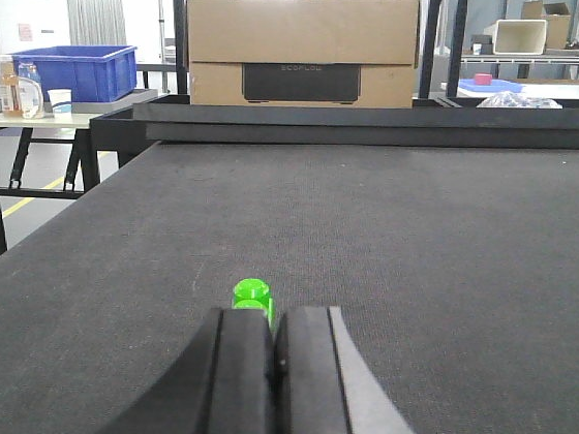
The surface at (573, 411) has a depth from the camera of 0.34 meters.
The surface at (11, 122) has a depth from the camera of 1.50 meters.
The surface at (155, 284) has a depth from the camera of 0.49 meters.
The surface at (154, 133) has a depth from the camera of 1.01 meters.
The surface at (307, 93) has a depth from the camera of 1.01 meters.
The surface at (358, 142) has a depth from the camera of 1.02 meters.
